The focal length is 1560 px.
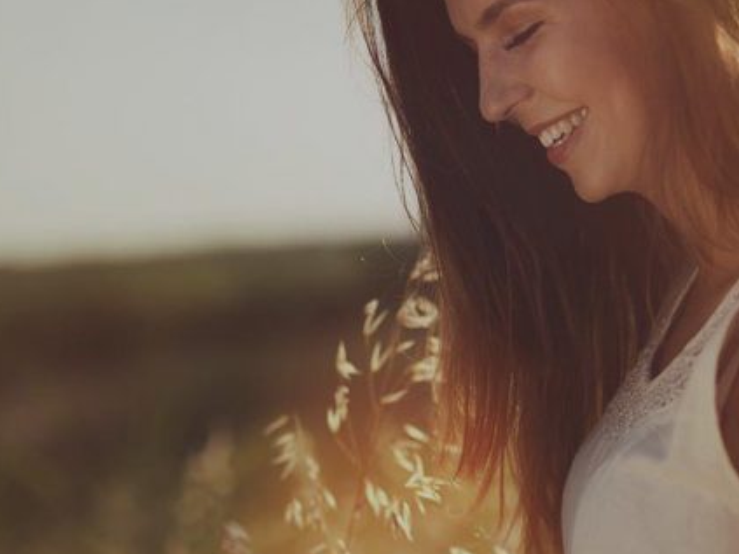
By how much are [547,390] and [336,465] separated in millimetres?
7742

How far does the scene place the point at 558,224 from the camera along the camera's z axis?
7.76ft

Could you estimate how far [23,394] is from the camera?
17.0 m

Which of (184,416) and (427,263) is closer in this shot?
(427,263)

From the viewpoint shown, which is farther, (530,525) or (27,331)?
(27,331)

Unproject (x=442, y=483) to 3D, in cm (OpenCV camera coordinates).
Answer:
(11, 30, 224)

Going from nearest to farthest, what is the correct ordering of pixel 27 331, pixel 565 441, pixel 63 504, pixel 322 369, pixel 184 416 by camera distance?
pixel 565 441, pixel 63 504, pixel 184 416, pixel 322 369, pixel 27 331

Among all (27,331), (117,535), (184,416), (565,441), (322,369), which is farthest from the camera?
(27,331)

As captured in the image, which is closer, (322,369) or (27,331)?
(322,369)

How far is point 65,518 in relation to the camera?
881 cm

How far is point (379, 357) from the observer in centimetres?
222

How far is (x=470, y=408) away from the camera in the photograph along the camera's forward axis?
7.53 feet

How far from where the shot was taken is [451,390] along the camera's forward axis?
2357 millimetres

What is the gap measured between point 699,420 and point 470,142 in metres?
0.97

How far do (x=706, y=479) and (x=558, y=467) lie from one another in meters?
0.70

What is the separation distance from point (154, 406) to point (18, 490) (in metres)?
5.24

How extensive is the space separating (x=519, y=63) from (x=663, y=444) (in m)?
0.52

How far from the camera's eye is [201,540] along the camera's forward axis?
147 inches

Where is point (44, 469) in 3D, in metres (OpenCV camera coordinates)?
(-2.16, 1.28, 10.33)

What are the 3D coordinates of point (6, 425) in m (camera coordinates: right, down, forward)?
(-3.39, 1.39, 14.58)

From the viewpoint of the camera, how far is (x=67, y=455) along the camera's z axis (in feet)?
43.8

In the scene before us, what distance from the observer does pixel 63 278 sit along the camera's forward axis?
2580 cm

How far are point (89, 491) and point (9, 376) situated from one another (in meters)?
8.64
